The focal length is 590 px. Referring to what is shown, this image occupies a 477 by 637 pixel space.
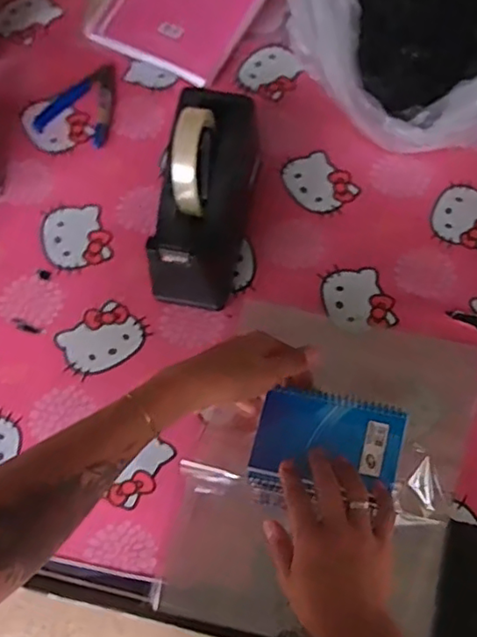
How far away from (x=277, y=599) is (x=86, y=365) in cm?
31.6

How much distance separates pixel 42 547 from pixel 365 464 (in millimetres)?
270

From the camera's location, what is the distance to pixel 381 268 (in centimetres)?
67.6

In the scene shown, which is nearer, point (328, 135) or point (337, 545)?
point (337, 545)

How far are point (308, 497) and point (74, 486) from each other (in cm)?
18.7

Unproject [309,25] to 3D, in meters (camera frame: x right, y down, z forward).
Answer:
(0.092, -0.335, 0.792)

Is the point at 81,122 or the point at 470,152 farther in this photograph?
the point at 81,122

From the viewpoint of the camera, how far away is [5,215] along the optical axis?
0.764 meters

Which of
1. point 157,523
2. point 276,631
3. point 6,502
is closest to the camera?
point 6,502

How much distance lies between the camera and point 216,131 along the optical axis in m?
0.667

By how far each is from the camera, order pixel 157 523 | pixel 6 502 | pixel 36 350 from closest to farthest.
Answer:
pixel 6 502 < pixel 157 523 < pixel 36 350

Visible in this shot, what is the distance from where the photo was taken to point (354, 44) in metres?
0.743

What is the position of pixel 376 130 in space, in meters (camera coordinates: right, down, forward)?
(0.159, -0.202, 0.710)

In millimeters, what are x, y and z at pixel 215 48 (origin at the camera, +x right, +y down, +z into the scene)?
(-20, -324, 849)

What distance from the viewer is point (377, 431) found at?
524 millimetres

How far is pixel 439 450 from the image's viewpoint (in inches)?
22.42

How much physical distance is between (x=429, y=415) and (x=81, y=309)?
392 mm

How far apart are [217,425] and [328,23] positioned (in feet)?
1.569

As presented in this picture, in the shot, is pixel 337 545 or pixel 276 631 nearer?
pixel 337 545

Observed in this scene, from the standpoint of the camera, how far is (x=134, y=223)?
739mm

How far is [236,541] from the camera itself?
543mm

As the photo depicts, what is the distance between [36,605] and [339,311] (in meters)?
1.174

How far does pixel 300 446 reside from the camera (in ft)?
1.727
